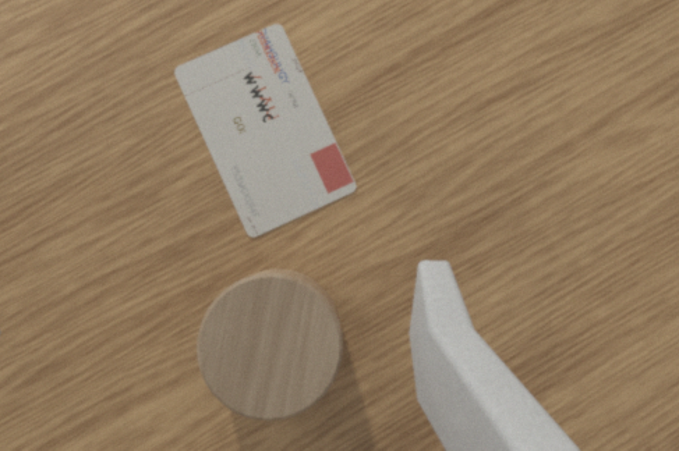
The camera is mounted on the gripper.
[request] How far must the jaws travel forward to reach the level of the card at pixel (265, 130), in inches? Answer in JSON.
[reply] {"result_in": 5.8}
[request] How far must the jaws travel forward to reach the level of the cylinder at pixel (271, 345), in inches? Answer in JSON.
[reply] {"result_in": 2.4}
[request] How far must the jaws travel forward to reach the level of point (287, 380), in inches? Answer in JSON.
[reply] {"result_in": 2.1}
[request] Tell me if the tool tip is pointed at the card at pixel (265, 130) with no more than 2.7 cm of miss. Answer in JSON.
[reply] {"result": false}
